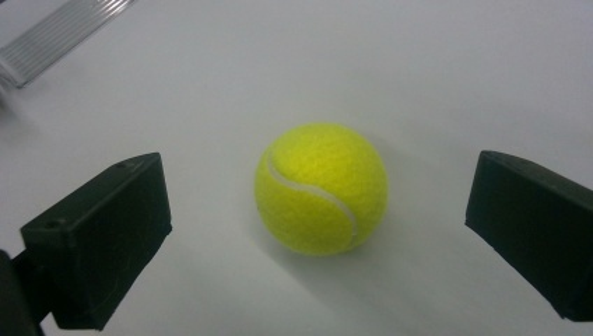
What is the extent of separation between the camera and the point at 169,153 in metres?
0.227

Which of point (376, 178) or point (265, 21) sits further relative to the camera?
point (265, 21)

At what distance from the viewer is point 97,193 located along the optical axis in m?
0.065

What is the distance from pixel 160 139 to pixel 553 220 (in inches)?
9.35

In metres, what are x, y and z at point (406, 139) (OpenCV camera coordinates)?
(0.071, -0.019, 0.194)

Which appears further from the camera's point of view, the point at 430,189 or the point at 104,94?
the point at 104,94

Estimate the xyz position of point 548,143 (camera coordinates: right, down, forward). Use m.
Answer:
(0.146, -0.015, 0.174)

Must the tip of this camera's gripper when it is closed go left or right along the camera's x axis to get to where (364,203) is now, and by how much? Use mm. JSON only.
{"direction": "right", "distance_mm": 20}

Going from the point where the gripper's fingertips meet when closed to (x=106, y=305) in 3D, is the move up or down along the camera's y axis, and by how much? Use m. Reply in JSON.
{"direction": "down", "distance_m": 0.020}

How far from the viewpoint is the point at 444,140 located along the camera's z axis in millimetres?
188

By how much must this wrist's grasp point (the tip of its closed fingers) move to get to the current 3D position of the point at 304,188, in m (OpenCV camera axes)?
(-0.005, 0.000, 0.012)

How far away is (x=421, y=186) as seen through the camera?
177 mm

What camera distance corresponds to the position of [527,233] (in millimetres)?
69

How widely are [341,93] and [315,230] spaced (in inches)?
5.02

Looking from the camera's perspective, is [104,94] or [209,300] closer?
[209,300]

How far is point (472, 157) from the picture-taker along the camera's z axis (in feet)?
0.589

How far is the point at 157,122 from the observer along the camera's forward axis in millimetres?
246

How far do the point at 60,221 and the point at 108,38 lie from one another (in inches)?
13.72

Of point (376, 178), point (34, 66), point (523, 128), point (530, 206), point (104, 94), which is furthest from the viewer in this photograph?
point (34, 66)

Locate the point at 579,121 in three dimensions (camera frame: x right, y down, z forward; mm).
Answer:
(166, -28, 176)

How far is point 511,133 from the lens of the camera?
18.2cm

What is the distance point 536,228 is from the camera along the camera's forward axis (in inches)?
2.67

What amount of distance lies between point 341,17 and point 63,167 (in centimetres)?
26.4

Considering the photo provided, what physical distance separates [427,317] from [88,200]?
0.150 m

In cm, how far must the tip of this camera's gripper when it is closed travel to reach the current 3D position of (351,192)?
1.9

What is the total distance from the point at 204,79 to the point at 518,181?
0.796ft

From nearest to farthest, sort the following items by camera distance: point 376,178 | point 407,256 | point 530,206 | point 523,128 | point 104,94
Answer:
point 530,206, point 376,178, point 407,256, point 523,128, point 104,94
